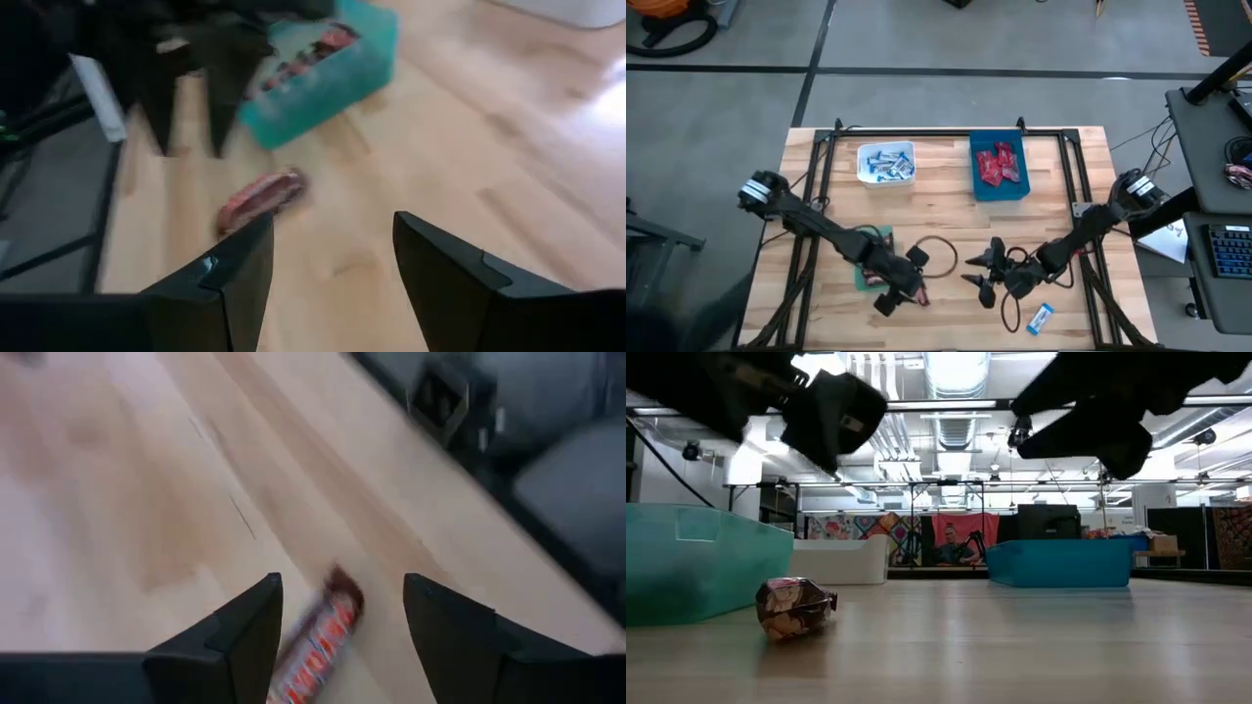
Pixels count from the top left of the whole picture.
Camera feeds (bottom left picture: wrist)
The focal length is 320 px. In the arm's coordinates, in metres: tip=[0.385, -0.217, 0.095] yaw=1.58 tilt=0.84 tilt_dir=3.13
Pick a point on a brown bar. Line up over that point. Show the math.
Brown bar: at (321, 643)
Going straight down, the gripper lands at: (332, 626)
Error right in the image ≈ -0.007 m
Error up in the image ≈ -0.009 m
Image right, in the arm's axes = (cos(yaw), sin(yaw)) = (cos(1.58), sin(1.58)) = (-0.009, 1.000)
Image up, in the arm's axes = (-sin(yaw), cos(yaw)) = (-1.000, -0.009)
Move = error right · image right + error up · image up = -0.007 · (-0.009, 1.000) + (-0.009) · (-1.000, -0.009) = (0.009, -0.007) m
New position = tip + move = (0.385, -0.217) + (0.009, -0.007) = (0.394, -0.224) m
Length of the move = √(0.009² + (-0.007)²) = 0.011 m
Lined up before the move (within 0.02 m)? 0.011 < 0.02, so yes
